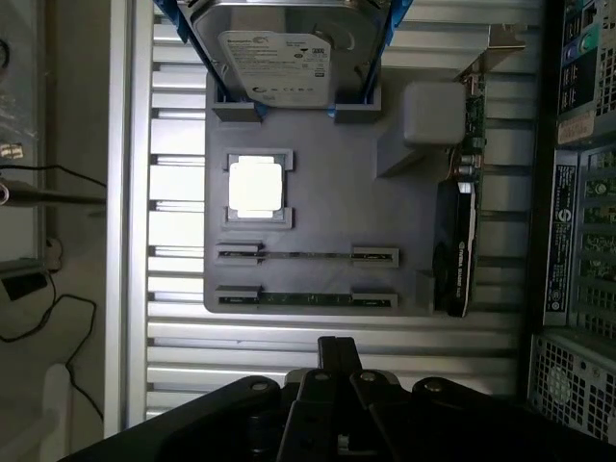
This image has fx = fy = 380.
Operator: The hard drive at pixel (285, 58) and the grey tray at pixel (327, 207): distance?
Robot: Approx. 12.7 centimeters
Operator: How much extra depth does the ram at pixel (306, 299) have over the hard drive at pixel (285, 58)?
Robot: Approx. 9.6 centimeters
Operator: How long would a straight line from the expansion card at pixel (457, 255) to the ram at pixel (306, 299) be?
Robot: Approx. 12.9 centimeters
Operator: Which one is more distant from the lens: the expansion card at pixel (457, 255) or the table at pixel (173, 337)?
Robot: The table
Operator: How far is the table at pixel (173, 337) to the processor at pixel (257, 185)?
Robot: Approx. 15.3 centimeters
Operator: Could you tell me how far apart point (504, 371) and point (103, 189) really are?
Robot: Approx. 118.9 centimeters
